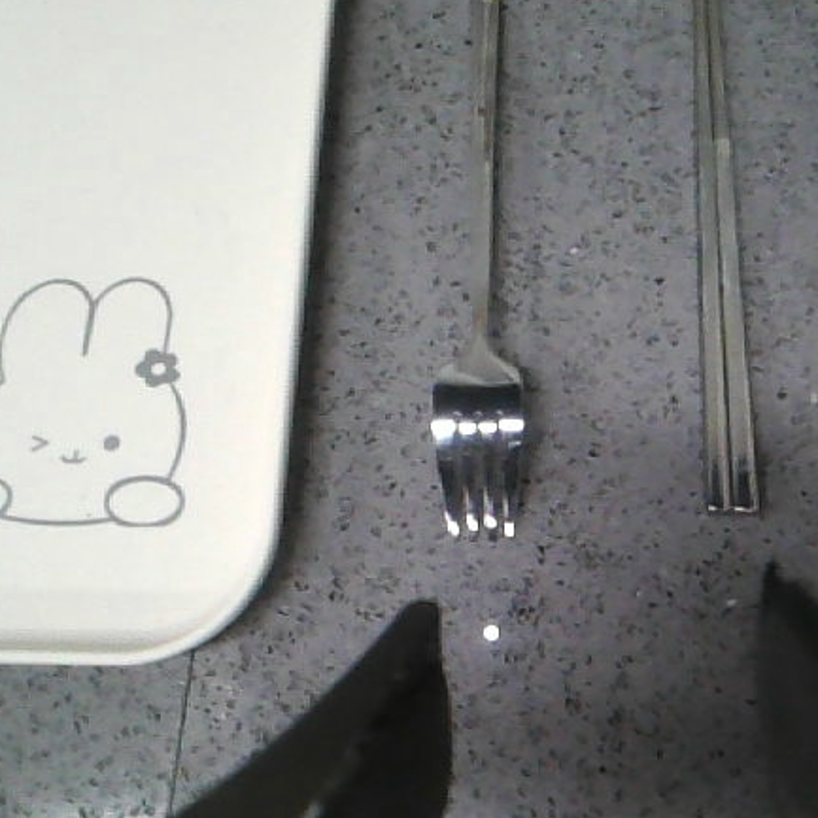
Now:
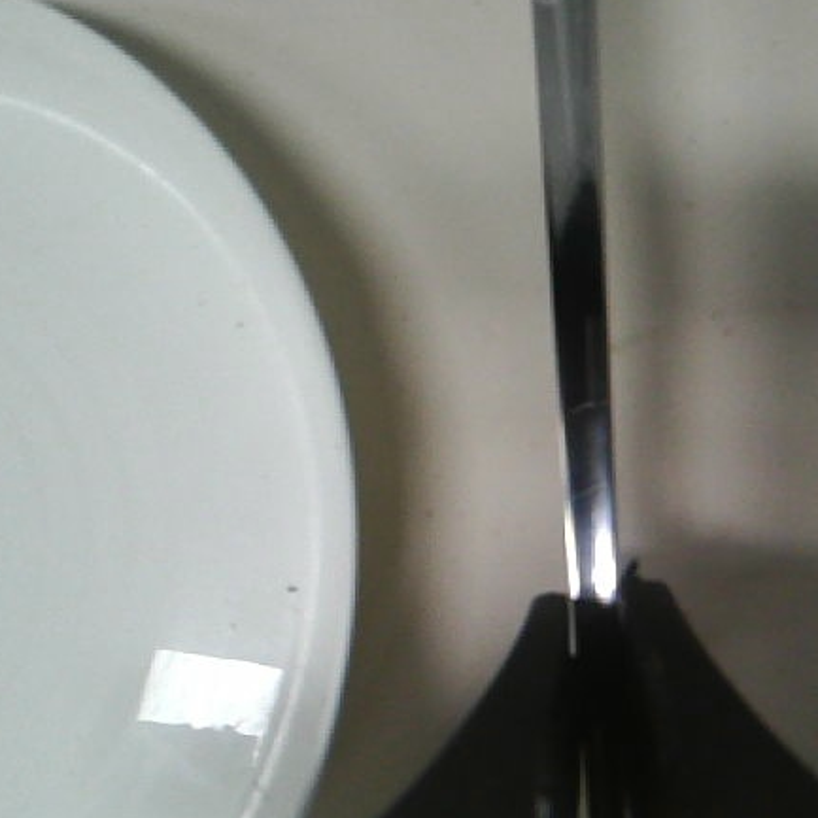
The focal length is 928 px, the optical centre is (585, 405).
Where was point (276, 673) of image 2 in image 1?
out of view
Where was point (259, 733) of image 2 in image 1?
out of view
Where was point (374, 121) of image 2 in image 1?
out of view
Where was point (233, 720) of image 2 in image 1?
out of view
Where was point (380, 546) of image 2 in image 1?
out of view
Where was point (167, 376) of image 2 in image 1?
out of view
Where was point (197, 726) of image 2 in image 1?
out of view
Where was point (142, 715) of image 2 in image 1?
out of view
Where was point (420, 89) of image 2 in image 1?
out of view
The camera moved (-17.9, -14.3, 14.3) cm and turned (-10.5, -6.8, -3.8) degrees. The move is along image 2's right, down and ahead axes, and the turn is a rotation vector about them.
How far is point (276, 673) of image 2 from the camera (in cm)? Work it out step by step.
In image 1: out of view, so can't triangulate
Depth by eye ≈ 14.0 cm
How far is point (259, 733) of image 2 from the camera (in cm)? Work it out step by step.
In image 1: out of view, so can't triangulate
Depth by eye ≈ 13.9 cm
